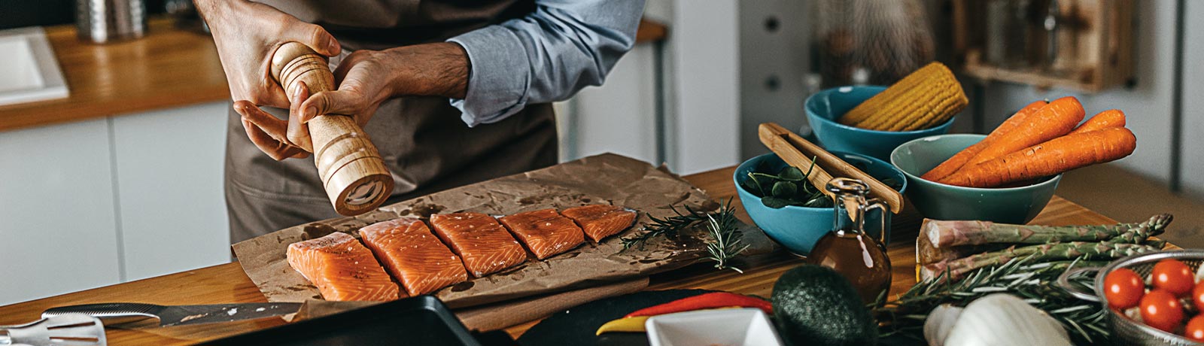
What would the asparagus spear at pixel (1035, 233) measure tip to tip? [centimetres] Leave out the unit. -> 21
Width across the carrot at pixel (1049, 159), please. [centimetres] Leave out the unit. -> 3
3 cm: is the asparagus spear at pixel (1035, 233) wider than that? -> No.
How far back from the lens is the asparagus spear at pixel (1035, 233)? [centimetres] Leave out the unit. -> 131
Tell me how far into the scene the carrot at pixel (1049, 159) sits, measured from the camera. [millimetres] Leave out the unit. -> 1382
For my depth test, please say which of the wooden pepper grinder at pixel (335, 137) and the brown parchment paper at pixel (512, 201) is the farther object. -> brown parchment paper
